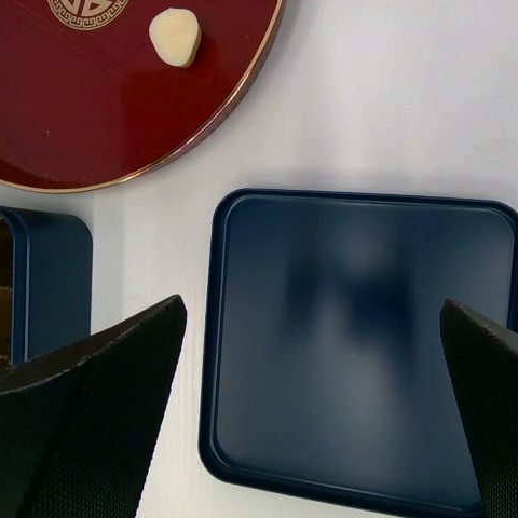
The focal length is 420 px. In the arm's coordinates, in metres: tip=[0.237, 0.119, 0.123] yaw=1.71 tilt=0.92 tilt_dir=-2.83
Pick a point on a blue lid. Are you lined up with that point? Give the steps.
Blue lid: at (330, 405)
Spot straight below the gripper: (353, 293)
Gap right in the picture ≈ -0.014 m
Gap up in the picture ≈ -0.069 m
Picture right, in the arm's axes = (cos(yaw), sin(yaw)) = (cos(1.71), sin(1.71)) = (-0.139, 0.990)
Picture up, in the arm's axes = (-sin(yaw), cos(yaw)) = (-0.990, -0.139)
Move = gap right × picture right + gap up × picture up = -0.014 × (-0.139, 0.990) + (-0.069) × (-0.990, -0.139) = (0.070, -0.004) m
Goal = tip + move = (0.237, 0.119) + (0.070, -0.004) = (0.307, 0.115) m
Length of the move = √(0.070² + (-0.004)²) = 0.070 m
Lined up (within 0.02 m)? 0.070 ≥ 0.02, so no
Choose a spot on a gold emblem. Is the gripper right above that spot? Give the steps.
Gold emblem: at (78, 18)
Spot straight below the gripper: (353, 293)
Gap right in the picture ≈ -0.190 m
Gap up in the picture ≈ 0.187 m
Picture right, in the arm's axes = (cos(yaw), sin(yaw)) = (cos(1.71), sin(1.71)) = (-0.139, 0.990)
Picture up, in the arm's axes = (-sin(yaw), cos(yaw)) = (-0.990, -0.139)
Move = gap right × picture right + gap up × picture up = -0.190 × (-0.139, 0.990) + 0.187 × (-0.990, -0.139) = (-0.159, -0.214) m
Goal = tip + move = (0.237, 0.119) + (-0.159, -0.214) = (0.078, -0.095) m
Length of the move = √((-0.159)² + (-0.214)²) = 0.267 m
Lined up (within 0.02 m)? 0.267 ≥ 0.02, so no
